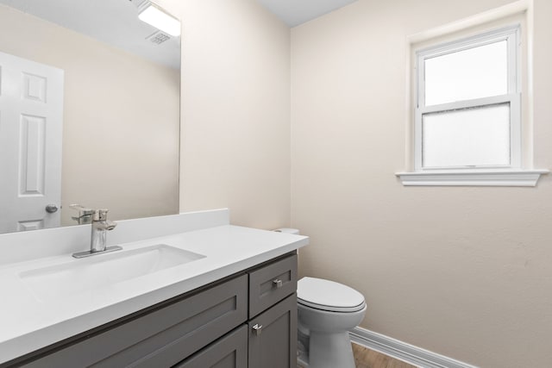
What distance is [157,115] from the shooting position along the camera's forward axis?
1305 millimetres

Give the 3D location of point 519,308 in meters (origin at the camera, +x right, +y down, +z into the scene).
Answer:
(1.30, 0.67, 1.39)

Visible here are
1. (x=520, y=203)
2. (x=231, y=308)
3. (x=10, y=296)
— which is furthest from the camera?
(x=520, y=203)

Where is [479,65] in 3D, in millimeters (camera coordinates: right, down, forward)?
(1271, -745, 1624)

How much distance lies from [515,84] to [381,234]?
1169mm

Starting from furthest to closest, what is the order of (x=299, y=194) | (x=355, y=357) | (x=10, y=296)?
1. (x=299, y=194)
2. (x=355, y=357)
3. (x=10, y=296)

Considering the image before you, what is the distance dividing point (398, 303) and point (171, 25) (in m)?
2.15

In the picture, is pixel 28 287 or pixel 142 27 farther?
pixel 142 27

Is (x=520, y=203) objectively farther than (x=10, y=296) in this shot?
Yes

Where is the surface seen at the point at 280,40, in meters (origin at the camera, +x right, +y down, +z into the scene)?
(0.04, -1.19, 2.14)

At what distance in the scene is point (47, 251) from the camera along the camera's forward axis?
36.5 inches

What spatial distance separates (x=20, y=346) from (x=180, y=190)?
1.00m

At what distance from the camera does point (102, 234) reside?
991 millimetres

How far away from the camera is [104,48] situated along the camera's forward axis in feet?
3.65

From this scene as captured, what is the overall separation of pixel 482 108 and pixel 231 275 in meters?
1.78

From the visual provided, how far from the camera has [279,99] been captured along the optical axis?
2117 millimetres

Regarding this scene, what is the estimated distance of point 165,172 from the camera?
1339mm

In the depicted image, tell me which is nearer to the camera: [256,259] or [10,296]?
[10,296]

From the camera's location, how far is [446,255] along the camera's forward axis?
5.18 feet

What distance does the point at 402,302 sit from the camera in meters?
1.72

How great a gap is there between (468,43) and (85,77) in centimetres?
213

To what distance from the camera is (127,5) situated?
1198mm

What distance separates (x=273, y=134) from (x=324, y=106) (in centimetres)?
45
